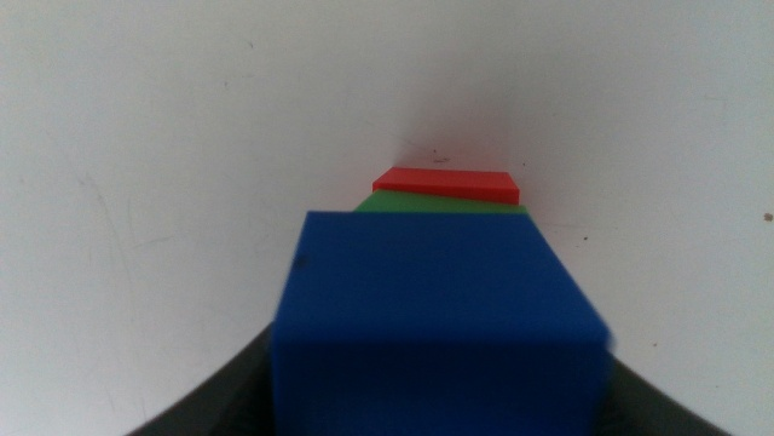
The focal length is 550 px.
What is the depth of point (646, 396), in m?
0.087
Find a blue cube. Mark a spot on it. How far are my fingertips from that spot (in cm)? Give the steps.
Where the fingertips would meet: pixel (417, 362), depth ≈ 11.9 cm
Blue cube: pixel (442, 334), depth ≈ 8.6 cm
Forward = object depth - fingertip depth = 8.6 - 11.9 = -3.3 cm
Right of the fingertips ≈ 0.2 cm
Down from the fingertips ≈ -1.3 cm
Straight-line distance = sqrt(forward^2 + right^2 + down^2) = sqrt((-3.3)^2 + 0.2^2 + (-1.3)^2) = 3.6 cm
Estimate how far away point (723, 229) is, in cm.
22.8
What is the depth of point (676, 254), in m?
0.235
